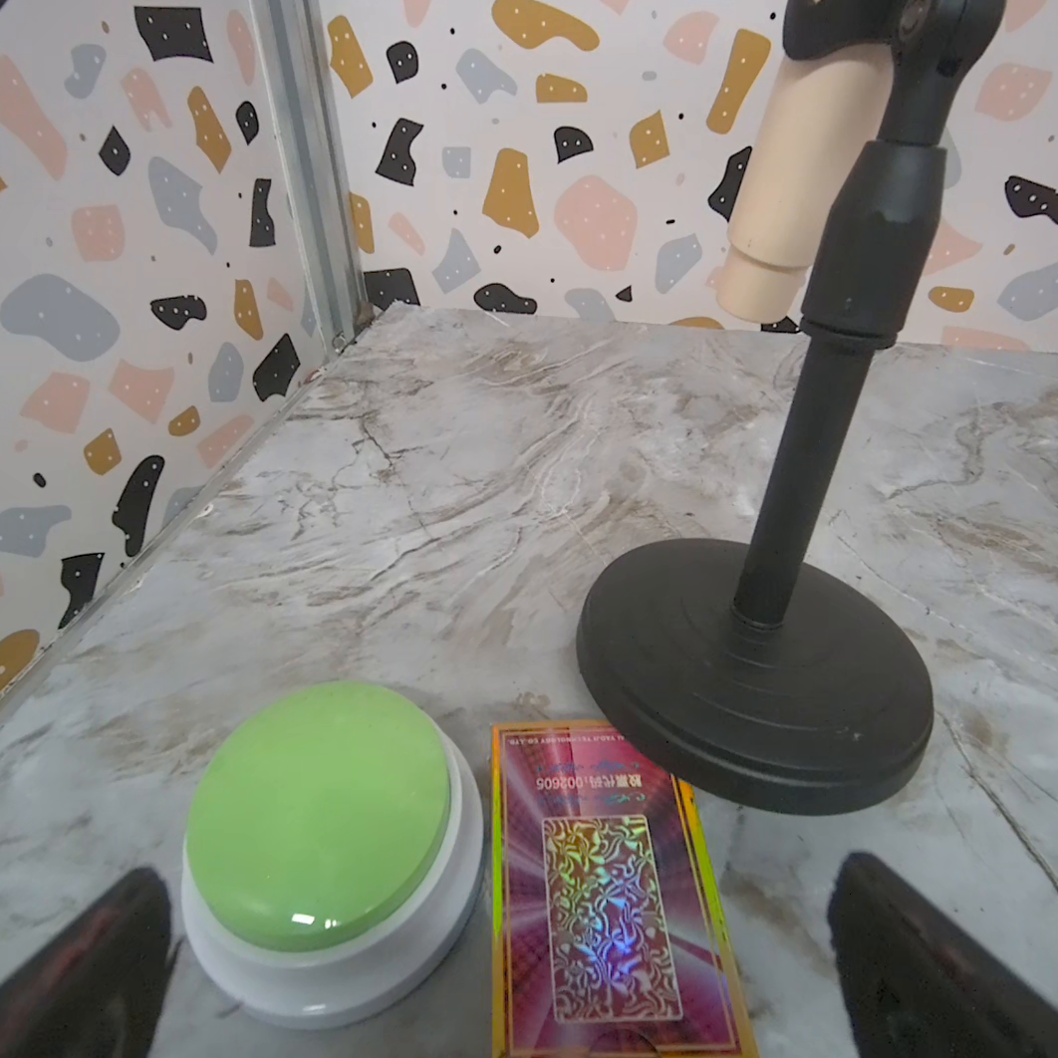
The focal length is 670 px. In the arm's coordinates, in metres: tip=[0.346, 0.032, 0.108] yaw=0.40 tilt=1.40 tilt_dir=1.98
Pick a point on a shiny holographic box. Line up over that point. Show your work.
Shiny holographic box: pixel (611, 890)
Going straight down, the gripper lands: below the image
Gap right in the image ~ 0.026 m
Gap up in the image ~ 0.042 m
Image right, in the arm's axes = (cos(yaw), sin(yaw)) = (cos(0.40), sin(0.40)) = (0.921, 0.389)
Image up, in the arm's axes = (-sin(yaw), cos(yaw)) = (-0.389, 0.921)
Move = gap right * image right + gap up * image up = 0.026 * (0.921, 0.389) + 0.042 * (-0.389, 0.921) = (0.008, 0.049) m
New position = tip + move = (0.346, 0.032) + (0.008, 0.049) = (0.354, 0.081) m
Distance to move = sqrt(0.008**2 + 0.049**2) = 0.050 m
Lined up to begin with (within 0.02 m)? 0.050 >= 0.02, so no
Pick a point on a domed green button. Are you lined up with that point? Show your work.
Domed green button: pixel (319, 813)
Going straight down, the gripper lands: below the image
Gap right in the image ~ -0.049 m
Gap up in the image ~ 0.056 m
Image right, in the arm's axes = (cos(yaw), sin(yaw)) = (cos(0.40), sin(0.40)) = (0.921, 0.389)
Image up, in the arm's axes = (-sin(yaw), cos(yaw)) = (-0.389, 0.921)
Move = gap right * image right + gap up * image up = -0.049 * (0.921, 0.389) + 0.056 * (-0.389, 0.921) = (-0.067, 0.033) m
New position = tip + move = (0.346, 0.032) + (-0.067, 0.033) = (0.279, 0.065) m
Distance to move = sqrt((-0.067)**2 + 0.033**2) = 0.075 m
Lined up (within 0.02 m)? 0.075 >= 0.02, so no
